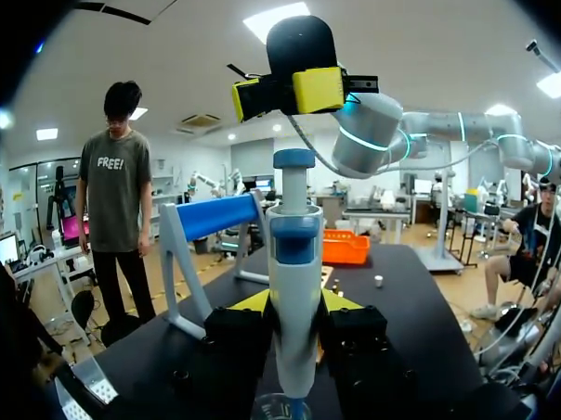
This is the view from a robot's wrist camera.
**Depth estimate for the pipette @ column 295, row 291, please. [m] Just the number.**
0.09

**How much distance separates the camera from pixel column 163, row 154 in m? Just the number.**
4.18

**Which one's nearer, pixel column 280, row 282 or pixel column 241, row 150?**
pixel column 280, row 282

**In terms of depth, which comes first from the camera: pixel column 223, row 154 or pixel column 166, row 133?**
pixel column 166, row 133

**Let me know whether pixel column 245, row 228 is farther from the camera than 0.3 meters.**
Yes.

